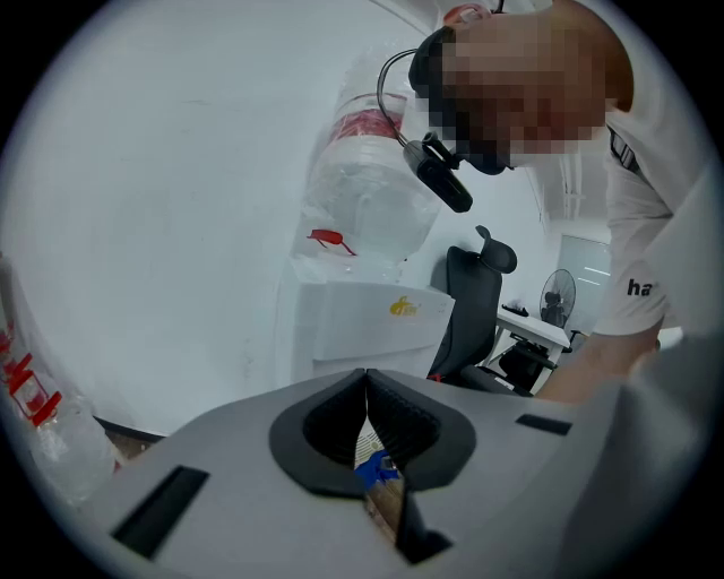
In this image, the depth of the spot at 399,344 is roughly 256 millimetres.
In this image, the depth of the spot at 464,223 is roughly 714 millimetres.
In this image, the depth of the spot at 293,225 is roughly 385 millimetres.
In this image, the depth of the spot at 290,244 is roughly 394 millimetres.
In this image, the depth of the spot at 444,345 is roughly 597 millimetres.
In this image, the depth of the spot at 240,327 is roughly 380 millimetres.
